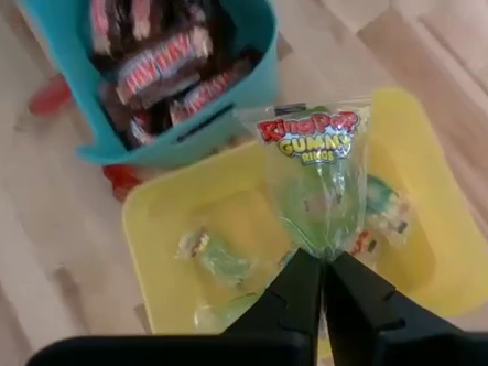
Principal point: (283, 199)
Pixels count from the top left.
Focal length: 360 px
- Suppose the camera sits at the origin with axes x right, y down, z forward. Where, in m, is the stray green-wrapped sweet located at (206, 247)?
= [-0.062, 0.036, 0.266]
